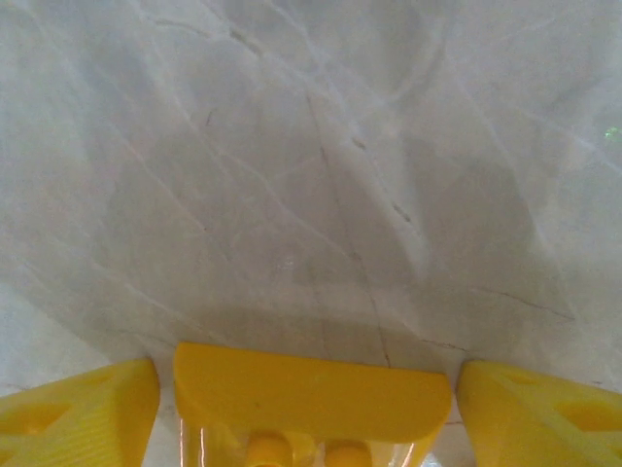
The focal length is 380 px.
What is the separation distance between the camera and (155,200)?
2.76 inches

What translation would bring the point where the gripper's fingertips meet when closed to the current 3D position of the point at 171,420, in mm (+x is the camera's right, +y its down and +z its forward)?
(-37, 15, 9)

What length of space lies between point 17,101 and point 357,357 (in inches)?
3.23

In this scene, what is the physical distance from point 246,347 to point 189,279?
2.2 centimetres

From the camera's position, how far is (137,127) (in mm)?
64

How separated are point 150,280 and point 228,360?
0.024 m

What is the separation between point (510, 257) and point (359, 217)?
3.1cm

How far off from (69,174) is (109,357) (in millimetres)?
46

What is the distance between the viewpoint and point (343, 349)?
87 mm

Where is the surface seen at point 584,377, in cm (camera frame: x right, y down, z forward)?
(6.6, 3.4, 9.0)

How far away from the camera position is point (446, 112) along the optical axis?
6.1 cm

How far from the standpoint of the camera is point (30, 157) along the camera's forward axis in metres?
0.067

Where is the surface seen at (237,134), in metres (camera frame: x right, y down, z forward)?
(-0.011, -0.017, 0.064)

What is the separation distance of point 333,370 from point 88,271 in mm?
57

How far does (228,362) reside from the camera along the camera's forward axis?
8.4 centimetres

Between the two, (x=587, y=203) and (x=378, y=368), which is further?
(x=378, y=368)

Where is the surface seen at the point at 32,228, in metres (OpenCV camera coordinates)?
(-0.053, -0.001, 0.074)

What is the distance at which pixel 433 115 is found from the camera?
0.061 meters

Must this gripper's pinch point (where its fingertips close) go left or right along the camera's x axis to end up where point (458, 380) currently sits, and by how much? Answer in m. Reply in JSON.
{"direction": "right", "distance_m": 0.036}

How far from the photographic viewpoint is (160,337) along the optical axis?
0.285 feet

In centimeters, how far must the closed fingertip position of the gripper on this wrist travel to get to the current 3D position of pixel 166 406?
3.9

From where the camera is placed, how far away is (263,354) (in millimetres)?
87

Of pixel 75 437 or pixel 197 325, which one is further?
pixel 197 325
